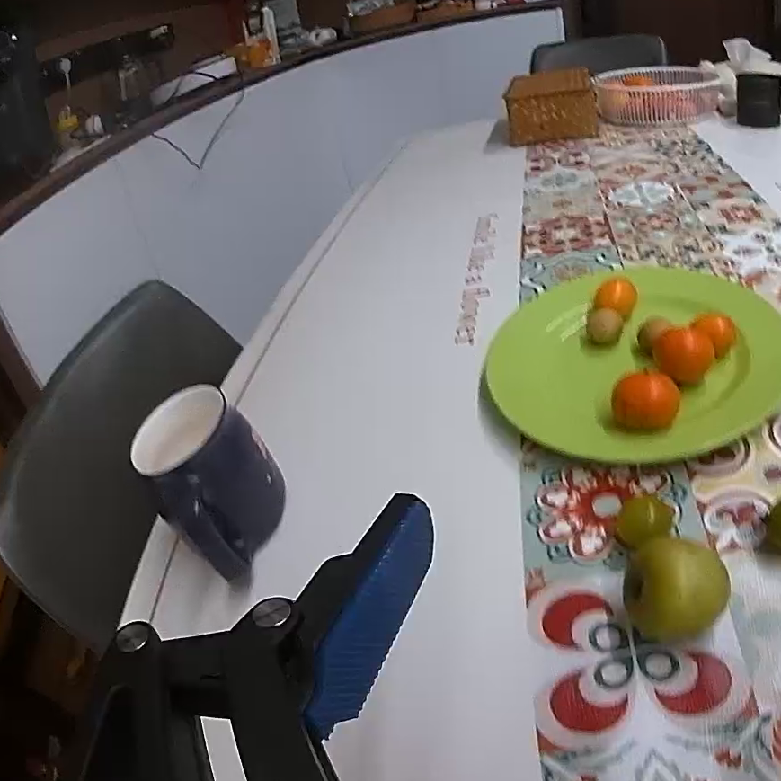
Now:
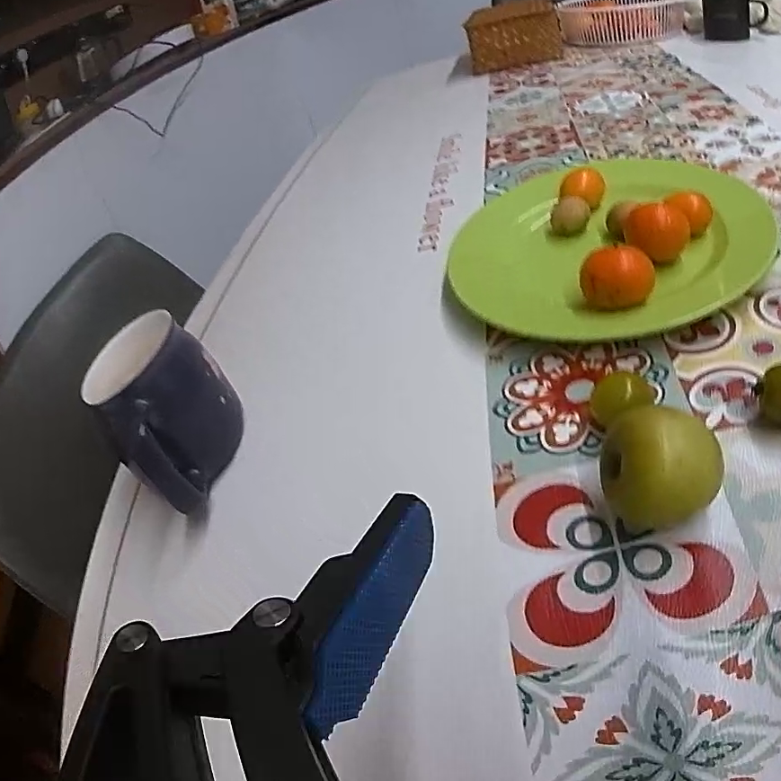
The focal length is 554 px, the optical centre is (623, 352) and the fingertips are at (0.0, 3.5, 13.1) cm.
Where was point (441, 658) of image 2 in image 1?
[474, 736]
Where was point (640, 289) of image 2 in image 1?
[666, 415]
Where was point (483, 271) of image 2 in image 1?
[520, 380]
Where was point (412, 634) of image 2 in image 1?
[448, 711]
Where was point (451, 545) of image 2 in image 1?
[483, 633]
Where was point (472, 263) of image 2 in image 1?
[509, 370]
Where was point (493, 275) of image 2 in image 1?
[529, 384]
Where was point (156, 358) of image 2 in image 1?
[209, 440]
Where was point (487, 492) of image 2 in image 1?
[519, 594]
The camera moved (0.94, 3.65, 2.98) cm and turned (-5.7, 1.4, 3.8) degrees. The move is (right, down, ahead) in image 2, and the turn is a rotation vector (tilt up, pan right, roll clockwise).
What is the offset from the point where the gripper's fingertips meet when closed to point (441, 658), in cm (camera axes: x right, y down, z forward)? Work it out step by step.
Match in image 1: (474, 736)
Lens distortion: noticeable, but triangulation still works here
Corrected for the turn = (474, 736) rotated by (5.7, -1.4, -3.8) degrees = (492, 670)
Shift in x = 492 - 441 = 51 px
Pixels from centre = 492 - 623 = -131 px
Depth = (focal length · move right - pixels from centre · move ahead) / shift = (554 · 0.94 - (-131) · 2.98) / 51 = (520.76 - (-390.38)) / 51 = 911.14 / 51 = 17.9 cm
Right of the camera ≈ -6.9 cm
Down from the camera ≈ 11.6 cm
From the fingertips = (right, down, depth) - fingertips = (-6.9, 11.6, 17.9) - (0.0, 3.5, 13.1) = (-6.9, 8.1, 4.8) cm
Between the fingers? no
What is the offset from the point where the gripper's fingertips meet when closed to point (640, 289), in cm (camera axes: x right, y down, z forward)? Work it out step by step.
Match in image 1: (666, 415)
Lens distortion: small
Corrected for the turn = (666, 415) rotated by (5.7, -1.4, -3.8) degrees = (654, 357)
Shift in y = 357 - 289 = 68 px
Pixels from centre = 357 - 352 = 5 px
Depth = (focal length · move down - pixels from centre · move ahead) / shift = (554 · 3.65 - 5 · 2.98) / 68 = (2022.1 - 14.9) / 68 = 2007.2 / 68 = 29.5 cm
Right of the camera = (x - centre x) · depth / focal length = (640 - 623) · 29.5 / 554 = 0.9 cm
Down from the camera = (y - centre y) · depth / focal length = (289 - 352) · 29.5 / 554 = -3.4 cm
From the fingertips = (right, down, depth) - fingertips = (0.9, -3.4, 29.5) - (0.0, 3.5, 13.1) = (0.9, -6.9, 16.4) cm
Between the fingers? no
